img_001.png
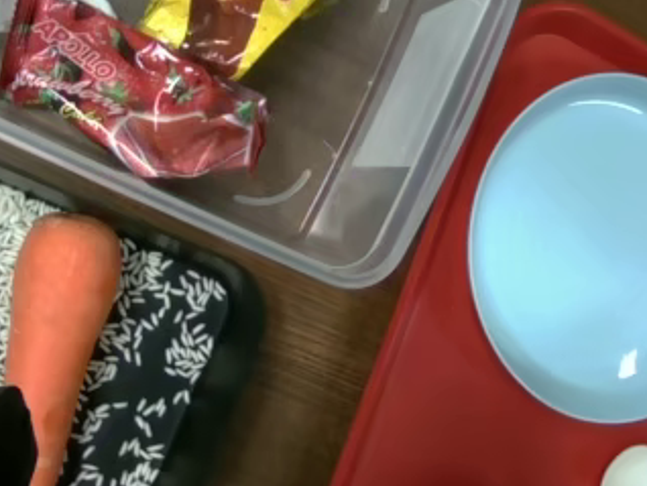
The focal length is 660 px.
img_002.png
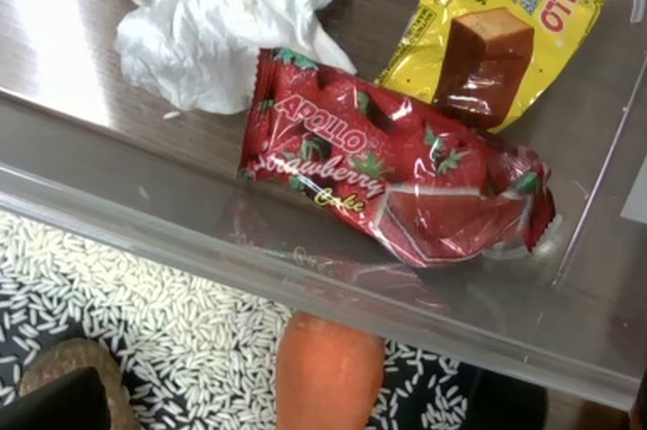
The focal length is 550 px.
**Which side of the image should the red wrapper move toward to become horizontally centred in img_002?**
left

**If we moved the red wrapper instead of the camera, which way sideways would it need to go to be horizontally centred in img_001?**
right

